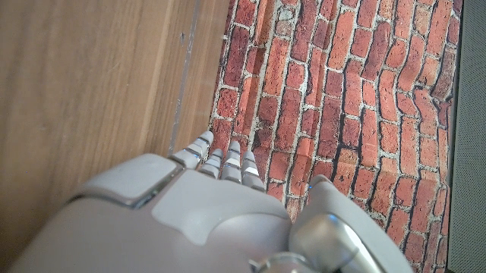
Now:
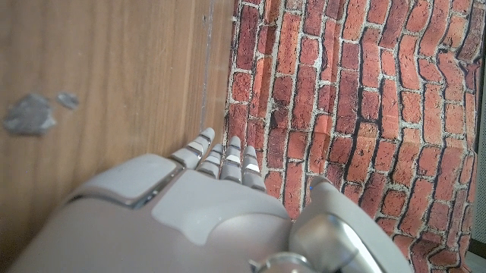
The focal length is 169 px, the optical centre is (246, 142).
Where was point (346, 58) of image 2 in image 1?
[330, 85]
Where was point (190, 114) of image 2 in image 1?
[155, 131]
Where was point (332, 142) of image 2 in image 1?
[314, 166]
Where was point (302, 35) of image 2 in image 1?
[289, 59]
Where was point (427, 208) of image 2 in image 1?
[404, 239]
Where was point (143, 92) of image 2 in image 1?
[77, 112]
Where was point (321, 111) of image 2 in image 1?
[304, 134]
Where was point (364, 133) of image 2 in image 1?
[344, 158]
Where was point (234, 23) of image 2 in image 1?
[224, 41]
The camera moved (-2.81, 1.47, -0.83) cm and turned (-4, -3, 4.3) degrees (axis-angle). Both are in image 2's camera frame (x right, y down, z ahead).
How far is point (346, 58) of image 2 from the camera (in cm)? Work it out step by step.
Match in image 1: (330, 85)
Lens distortion: small, but non-square pixels can throw off triangulation
Depth by eye ~ 54.5 cm
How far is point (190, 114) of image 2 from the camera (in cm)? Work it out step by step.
Match in image 1: (155, 131)
Lens distortion: small
Corrected for the turn = (155, 131) rotated by (4, 3, -4.3) degrees = (165, 126)
Disparity in x = 165 - 190 = -25 px
Pixels from centre = 165 - 246 = -81 px
Depth = (focal length * move right - pixels from centre * move ahead) / disparity = (169 * (-2.81) - (-81) * (-0.83)) / (-25) = (-474.89 - 67.23) / (-25) = -542.12 / (-25) = 21.7 cm
